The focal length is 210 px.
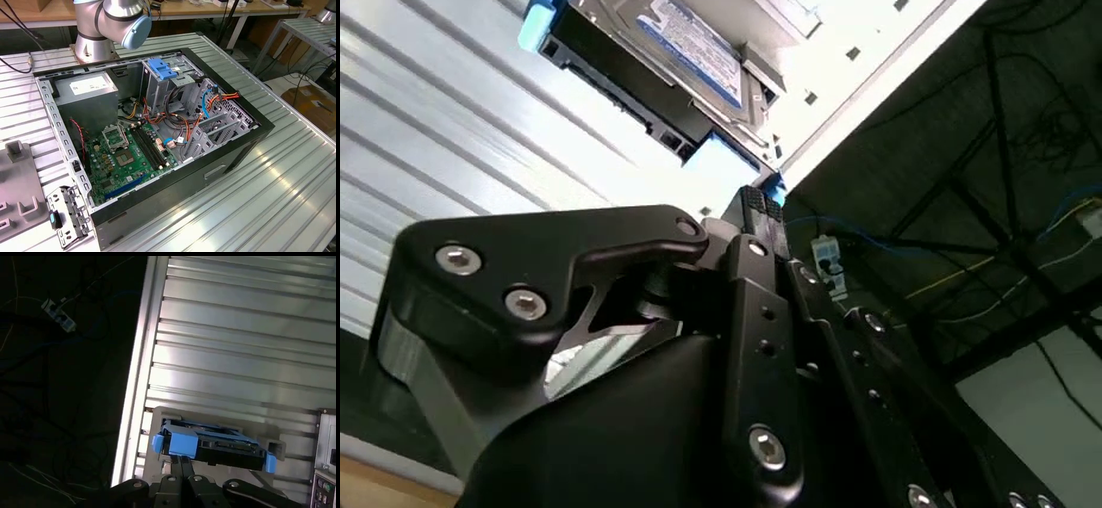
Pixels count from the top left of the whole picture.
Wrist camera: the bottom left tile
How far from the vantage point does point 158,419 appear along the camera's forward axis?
0.351m

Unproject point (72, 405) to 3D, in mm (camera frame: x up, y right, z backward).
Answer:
(-119, -557, -1200)

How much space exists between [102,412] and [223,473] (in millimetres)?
969

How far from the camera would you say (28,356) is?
1023mm

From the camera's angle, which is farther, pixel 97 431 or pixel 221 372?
pixel 97 431

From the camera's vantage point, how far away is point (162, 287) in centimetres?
36.9

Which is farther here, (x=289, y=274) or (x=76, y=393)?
(x=76, y=393)

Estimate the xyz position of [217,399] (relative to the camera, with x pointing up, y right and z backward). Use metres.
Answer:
(-0.026, 0.087, -0.360)

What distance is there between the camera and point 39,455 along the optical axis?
1200 millimetres

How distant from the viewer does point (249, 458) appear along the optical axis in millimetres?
202

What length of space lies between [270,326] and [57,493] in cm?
138.9

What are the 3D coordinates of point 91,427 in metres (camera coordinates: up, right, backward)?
(-0.249, -0.445, -1.195)

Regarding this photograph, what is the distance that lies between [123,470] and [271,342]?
0.343 metres

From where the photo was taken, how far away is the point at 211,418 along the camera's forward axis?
0.355 meters

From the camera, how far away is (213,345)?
364 mm

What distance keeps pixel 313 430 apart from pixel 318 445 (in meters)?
0.026

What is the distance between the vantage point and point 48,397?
47.29 inches

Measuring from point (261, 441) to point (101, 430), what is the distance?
40.64 inches

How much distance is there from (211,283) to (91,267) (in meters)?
1.132

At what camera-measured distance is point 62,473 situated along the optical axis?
119.9 centimetres

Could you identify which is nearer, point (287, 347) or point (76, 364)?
point (287, 347)
